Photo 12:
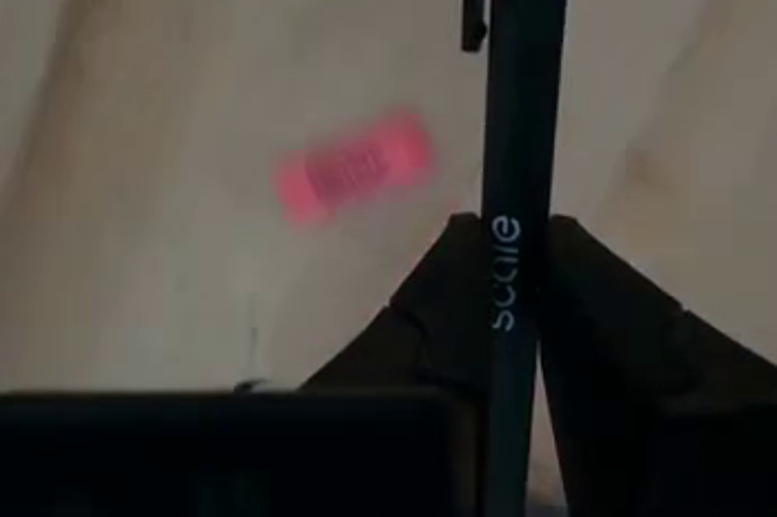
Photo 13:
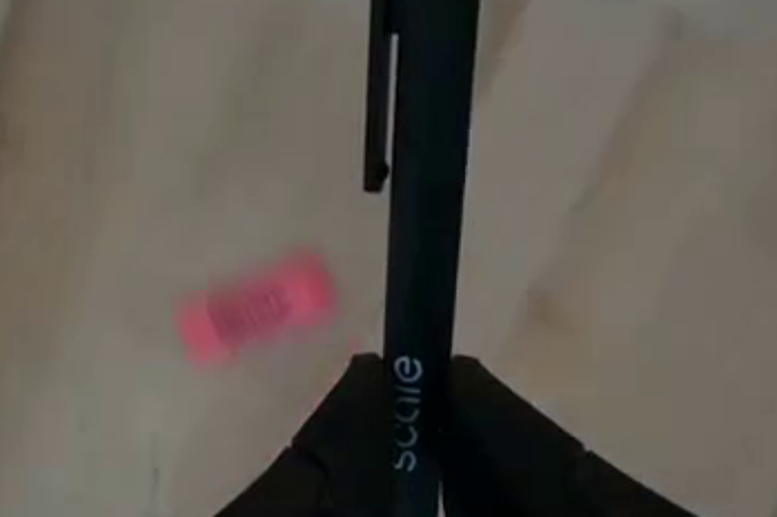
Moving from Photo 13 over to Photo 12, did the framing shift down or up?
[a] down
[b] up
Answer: [a] down
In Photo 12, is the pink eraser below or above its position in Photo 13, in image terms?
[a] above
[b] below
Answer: [a] above
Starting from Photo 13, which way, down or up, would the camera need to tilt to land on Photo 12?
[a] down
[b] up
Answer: [a] down
